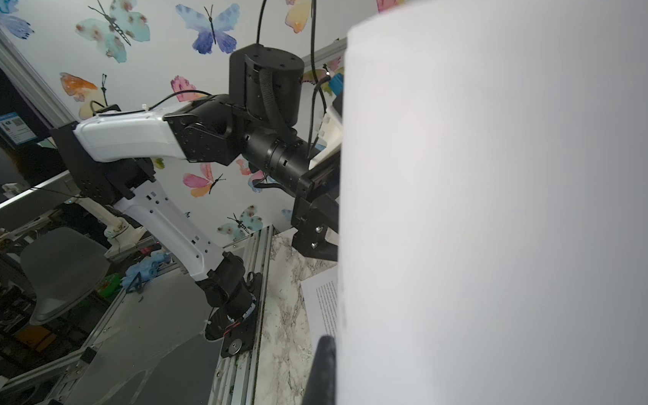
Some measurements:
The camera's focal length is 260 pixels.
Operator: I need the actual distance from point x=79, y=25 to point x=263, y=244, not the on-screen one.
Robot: Approximately 64.0 cm.
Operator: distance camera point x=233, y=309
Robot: 56.4 cm or so.
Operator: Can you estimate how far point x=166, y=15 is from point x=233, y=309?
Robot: Just about 64.4 cm.
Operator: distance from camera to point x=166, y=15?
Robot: About 60.3 cm from the camera.
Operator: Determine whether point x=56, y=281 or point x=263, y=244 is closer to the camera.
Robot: Point x=263, y=244 is nearer.
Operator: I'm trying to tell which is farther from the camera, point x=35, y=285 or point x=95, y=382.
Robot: The more distant is point x=35, y=285.
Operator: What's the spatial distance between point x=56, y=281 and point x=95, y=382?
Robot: About 107.6 cm apart.
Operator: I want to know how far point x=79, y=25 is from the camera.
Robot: Approximately 58.2 cm.
